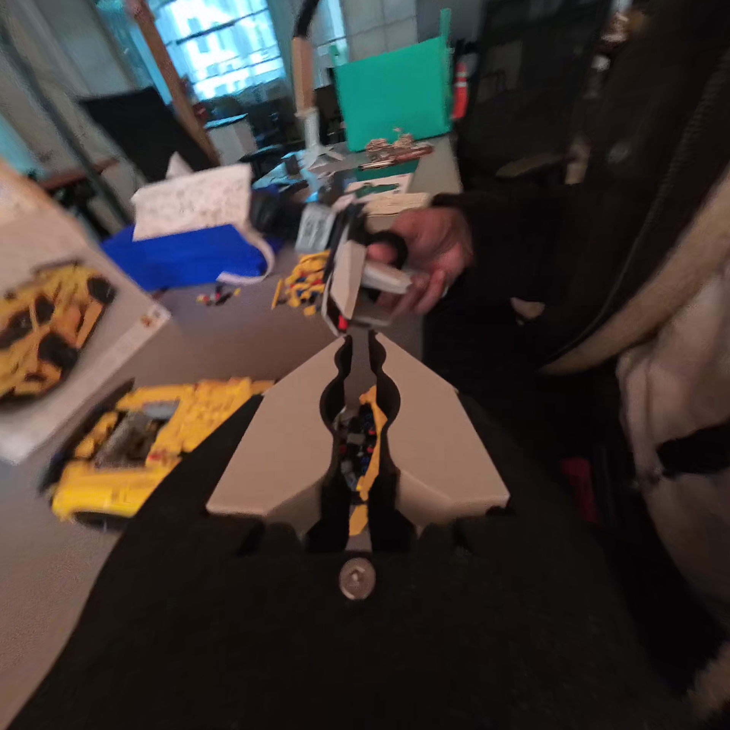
Question: Measure point [205, 416] to point [12, 227], straight line. Give it in mm.
Answer: 380

Question: please estimate depth for point [64, 146]
Give it in mm.
Answer: 3418

Question: Find the depth of point [205, 416]. Give it in mm.
Answer: 230

Question: How far is point [252, 327] from where the picture was taken (mm)?
Answer: 441

Question: Report the depth value at point [695, 42]. Give it in mm.
Answer: 161

